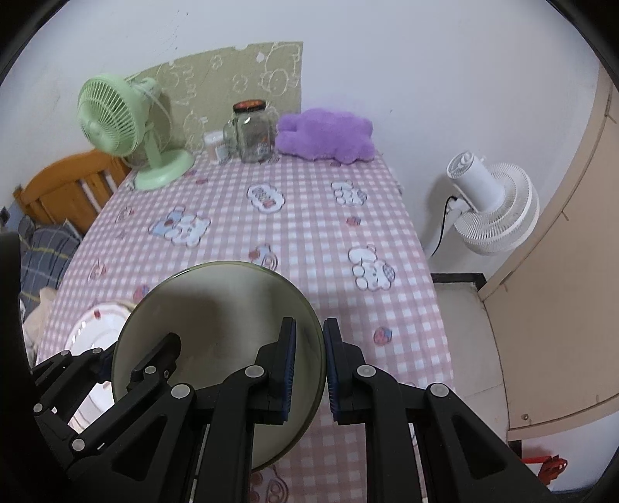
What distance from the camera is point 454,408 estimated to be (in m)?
0.054

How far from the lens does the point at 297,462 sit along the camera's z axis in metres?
0.188

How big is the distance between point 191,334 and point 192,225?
0.298 m

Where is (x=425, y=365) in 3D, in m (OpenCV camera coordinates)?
(0.147, 0.125, 0.253)

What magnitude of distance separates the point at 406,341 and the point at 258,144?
1.551 ft

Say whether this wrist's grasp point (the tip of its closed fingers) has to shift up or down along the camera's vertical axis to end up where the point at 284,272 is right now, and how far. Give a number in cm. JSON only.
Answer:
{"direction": "up", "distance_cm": 2.7}

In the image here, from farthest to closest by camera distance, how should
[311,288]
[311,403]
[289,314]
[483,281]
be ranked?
1. [483,281]
2. [311,288]
3. [289,314]
4. [311,403]

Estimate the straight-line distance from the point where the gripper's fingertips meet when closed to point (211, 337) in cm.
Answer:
7.2

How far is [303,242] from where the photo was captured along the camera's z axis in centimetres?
36.5

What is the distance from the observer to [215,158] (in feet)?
1.617

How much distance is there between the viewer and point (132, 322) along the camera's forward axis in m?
0.120

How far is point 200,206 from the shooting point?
0.418 meters

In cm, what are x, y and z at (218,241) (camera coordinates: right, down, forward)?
(-14.4, -3.8, 36.4)

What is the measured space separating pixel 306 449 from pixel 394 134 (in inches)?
27.27

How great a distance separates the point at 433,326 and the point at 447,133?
56.6 centimetres

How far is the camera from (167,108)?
1.480 feet

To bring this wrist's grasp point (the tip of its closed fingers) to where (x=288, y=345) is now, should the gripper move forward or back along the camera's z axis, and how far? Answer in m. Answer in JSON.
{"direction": "back", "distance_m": 0.035}

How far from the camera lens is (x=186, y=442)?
0.049 meters

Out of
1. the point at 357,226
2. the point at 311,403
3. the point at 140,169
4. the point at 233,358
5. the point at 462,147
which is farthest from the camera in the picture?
the point at 462,147

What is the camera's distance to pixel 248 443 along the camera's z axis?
51mm

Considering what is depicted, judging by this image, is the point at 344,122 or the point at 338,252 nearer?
the point at 338,252

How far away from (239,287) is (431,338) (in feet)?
0.844

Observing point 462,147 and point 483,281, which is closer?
point 462,147

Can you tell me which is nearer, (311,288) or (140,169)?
(311,288)

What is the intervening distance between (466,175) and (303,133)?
39.0 centimetres

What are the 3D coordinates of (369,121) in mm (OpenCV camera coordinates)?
(148, -345, 483)

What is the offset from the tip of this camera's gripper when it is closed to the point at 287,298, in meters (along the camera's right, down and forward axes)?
(-0.012, -0.018, 0.000)
